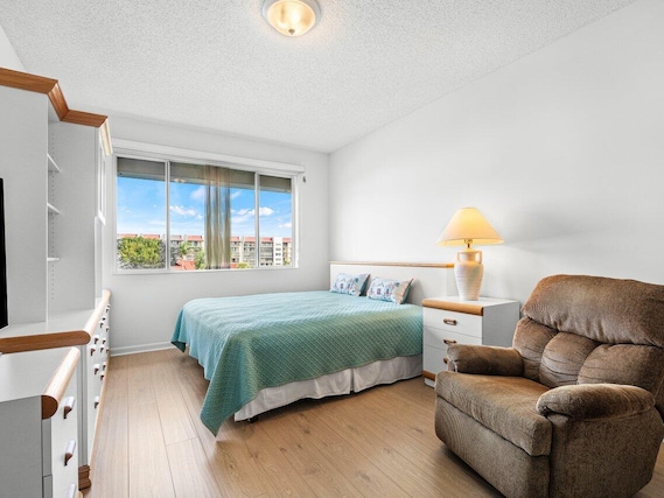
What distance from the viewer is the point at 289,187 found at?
5097 millimetres

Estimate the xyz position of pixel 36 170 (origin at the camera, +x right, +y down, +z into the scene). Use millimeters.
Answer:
(-1536, -407, 1730)

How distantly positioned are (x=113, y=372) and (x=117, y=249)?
55.6 inches

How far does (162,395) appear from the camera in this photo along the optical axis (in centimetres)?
266

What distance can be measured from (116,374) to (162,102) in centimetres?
272

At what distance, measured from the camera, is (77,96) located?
3.27 m

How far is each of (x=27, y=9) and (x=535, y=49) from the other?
3.57m

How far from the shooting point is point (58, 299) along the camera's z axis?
2.11 meters

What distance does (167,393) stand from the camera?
270 cm

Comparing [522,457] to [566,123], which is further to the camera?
[566,123]

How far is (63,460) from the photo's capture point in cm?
109

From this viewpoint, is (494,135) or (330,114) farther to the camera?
(330,114)

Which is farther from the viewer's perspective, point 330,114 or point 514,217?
point 330,114

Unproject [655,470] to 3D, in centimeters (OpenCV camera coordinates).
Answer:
(169, 116, 175)

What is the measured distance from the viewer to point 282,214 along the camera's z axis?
5.06 m

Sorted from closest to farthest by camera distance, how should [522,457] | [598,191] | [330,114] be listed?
[522,457] → [598,191] → [330,114]

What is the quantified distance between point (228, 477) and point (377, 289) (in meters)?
2.40

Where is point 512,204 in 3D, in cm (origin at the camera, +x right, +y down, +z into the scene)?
(153, -37, 282)

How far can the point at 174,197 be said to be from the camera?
4219 mm

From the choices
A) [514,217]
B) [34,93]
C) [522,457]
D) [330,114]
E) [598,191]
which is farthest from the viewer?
[330,114]

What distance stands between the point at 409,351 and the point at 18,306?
2.69 meters

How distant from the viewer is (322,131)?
432cm

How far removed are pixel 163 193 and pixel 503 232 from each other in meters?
3.84
